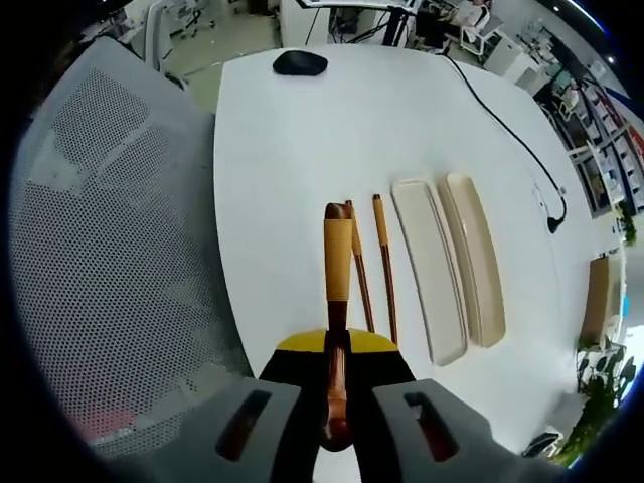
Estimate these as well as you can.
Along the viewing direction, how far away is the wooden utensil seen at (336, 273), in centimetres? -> 11.9 centimetres.
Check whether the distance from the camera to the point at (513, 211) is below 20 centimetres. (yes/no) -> No.
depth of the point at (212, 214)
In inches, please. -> 10.3 inches.
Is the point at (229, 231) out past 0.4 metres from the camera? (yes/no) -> No.
